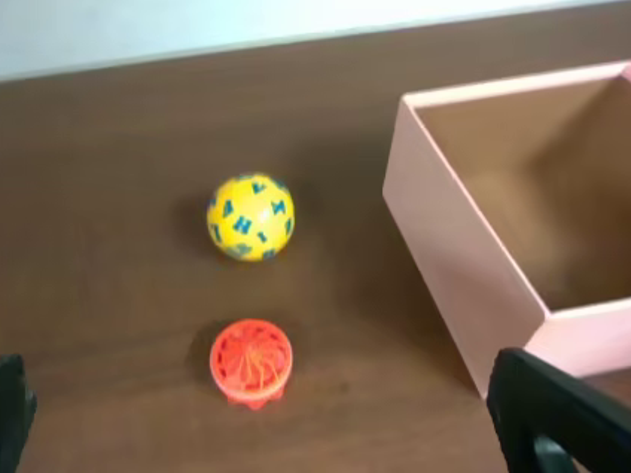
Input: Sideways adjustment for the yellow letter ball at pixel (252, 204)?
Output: 0.9 cm left
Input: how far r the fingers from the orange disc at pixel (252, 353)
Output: 21.5 cm
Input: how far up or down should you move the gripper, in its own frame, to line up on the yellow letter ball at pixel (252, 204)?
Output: 7.6 cm down
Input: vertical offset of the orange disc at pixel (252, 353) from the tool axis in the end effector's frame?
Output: 14.3 cm down
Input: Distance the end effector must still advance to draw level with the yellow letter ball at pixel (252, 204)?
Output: 23.4 cm
